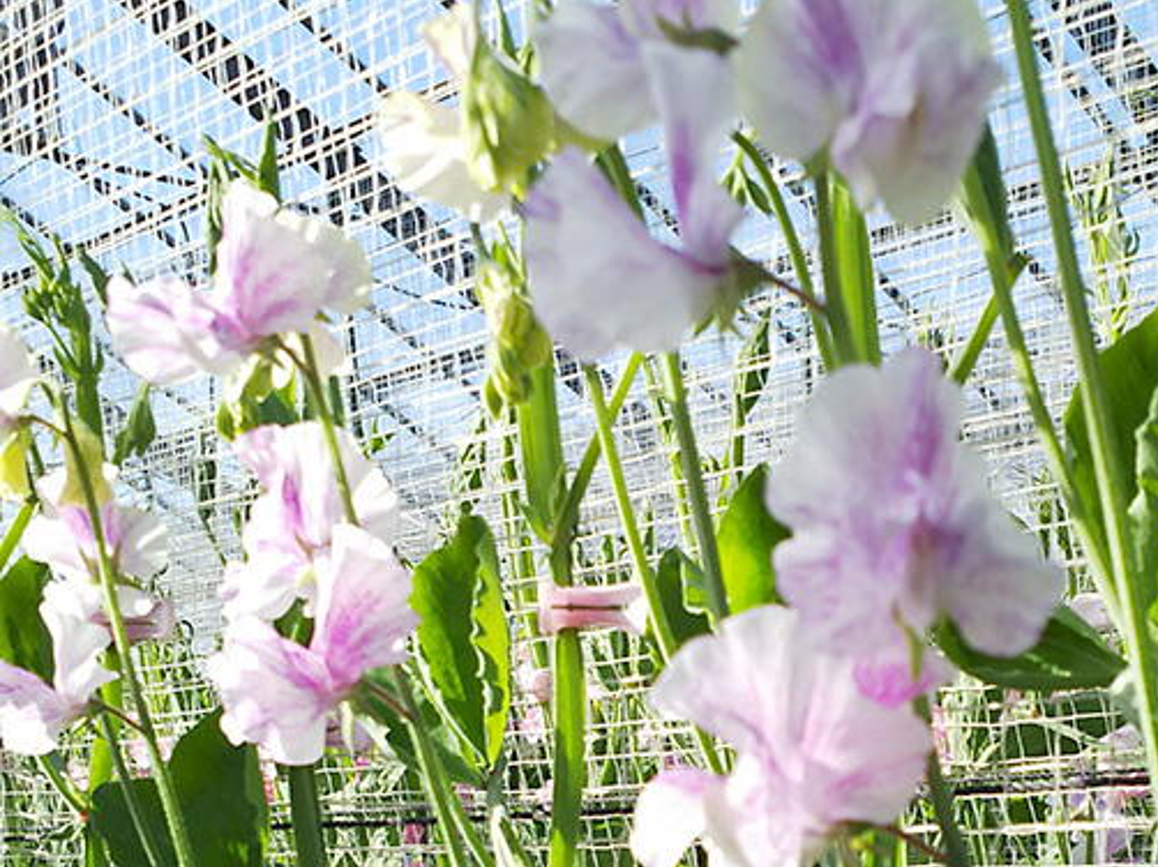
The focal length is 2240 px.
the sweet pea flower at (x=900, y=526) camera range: 303 mm.
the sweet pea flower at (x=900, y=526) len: 44 mm.
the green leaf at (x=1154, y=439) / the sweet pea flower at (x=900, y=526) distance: 108 mm.
